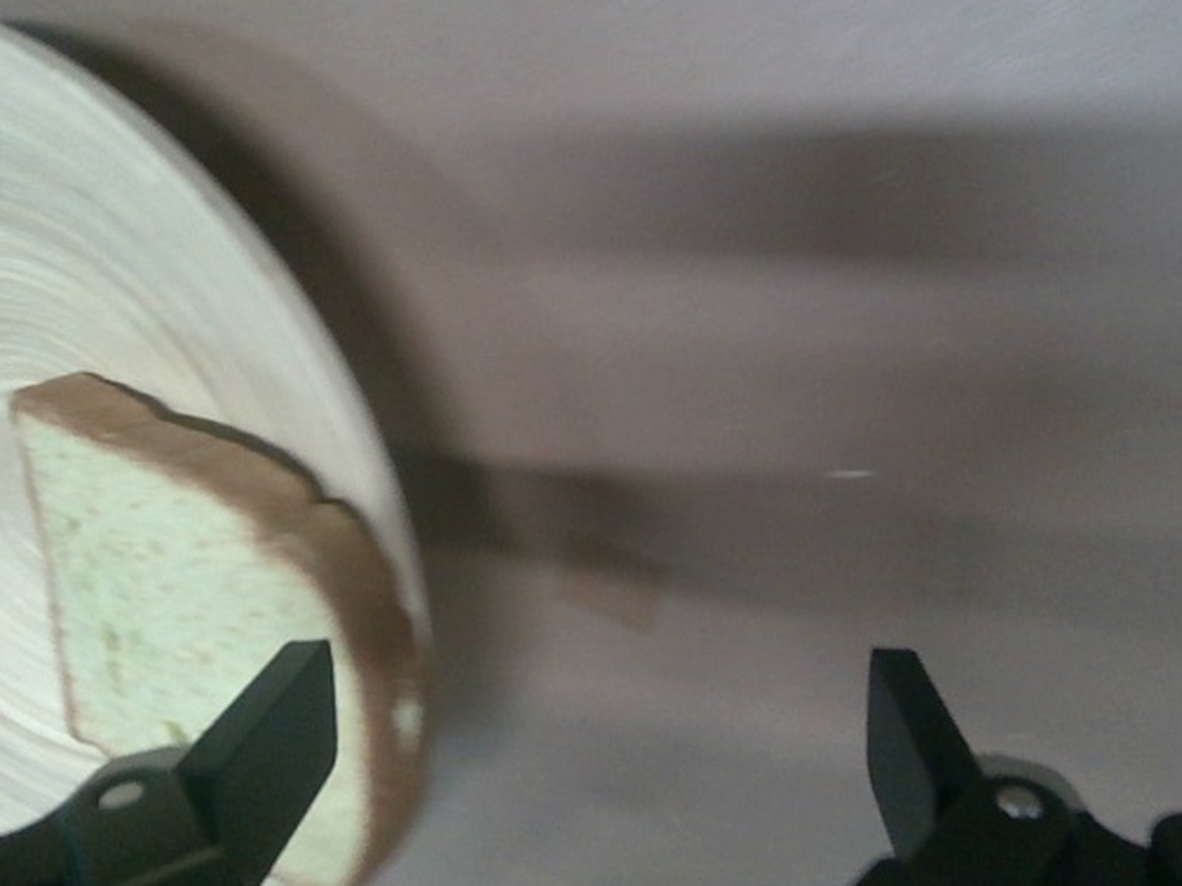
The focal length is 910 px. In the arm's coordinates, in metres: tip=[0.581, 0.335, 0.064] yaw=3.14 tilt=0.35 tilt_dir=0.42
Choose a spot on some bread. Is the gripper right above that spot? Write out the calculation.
Bread: at (198, 551)
Where the gripper would land: (708, 513)
Error right in the picture ≈ -0.120 m
Error up in the picture ≈ -0.007 m
Picture right, in the arm's axes = (cos(yaw), sin(yaw)) = (cos(3.14), sin(3.14)) = (-1.000, 0.002)
Picture up, in the arm's axes = (-sin(yaw), cos(yaw)) = (-0.002, -1.000)
Move = error right × picture right + error up × picture up = -0.120 × (-1.000, 0.002) + (-0.007) × (-0.002, -1.000) = (0.120, 0.007) m
New position = tip + move = (0.581, 0.335) + (0.120, 0.007) = (0.701, 0.342) m
Distance to move = √(0.120² + 0.007²) = 0.120 m
Lined up (within 0.02 m)? 0.120 ≥ 0.02, so no
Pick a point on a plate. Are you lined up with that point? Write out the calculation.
Plate: at (78, 247)
Where the gripper would land: (708, 513)
Error right in the picture ≈ -0.175 m
Error up in the picture ≈ 0.064 m
Picture right, in the arm's axes = (cos(yaw), sin(yaw)) = (cos(3.14), sin(3.14)) = (-1.000, 0.002)
Picture up, in the arm's axes = (-sin(yaw), cos(yaw)) = (-0.002, -1.000)
Move = error right × picture right + error up × picture up = -0.175 × (-1.000, 0.002) + 0.064 × (-0.002, -1.000) = (0.175, -0.064) m
New position = tip + move = (0.581, 0.335) + (0.175, -0.064) = (0.756, 0.271) m
Distance to move = √(0.175² + (-0.064)²) = 0.186 m
Lined up (within 0.02 m)? 0.186 ≥ 0.02, so no
